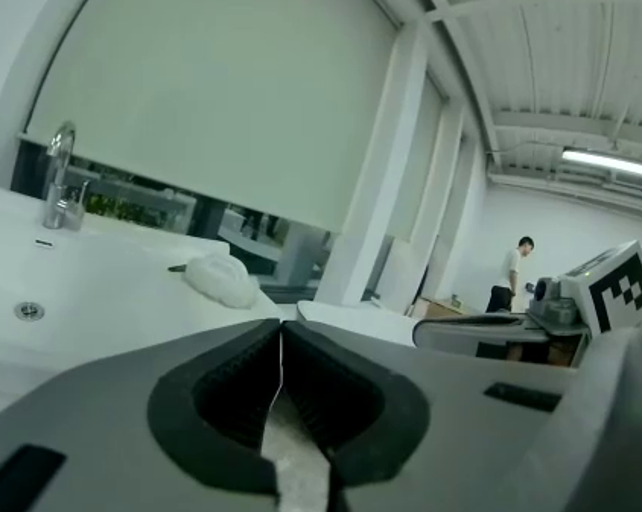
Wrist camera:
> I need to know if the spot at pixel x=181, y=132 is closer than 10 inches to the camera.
No.
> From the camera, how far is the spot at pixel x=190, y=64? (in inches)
21.3
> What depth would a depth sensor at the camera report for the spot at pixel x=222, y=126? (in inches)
28.4
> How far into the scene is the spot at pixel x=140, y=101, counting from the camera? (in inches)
19.3
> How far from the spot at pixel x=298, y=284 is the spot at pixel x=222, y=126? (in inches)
50.9
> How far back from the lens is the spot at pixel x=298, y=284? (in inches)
70.2
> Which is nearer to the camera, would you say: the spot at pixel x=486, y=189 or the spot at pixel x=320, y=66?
spot at pixel x=320, y=66
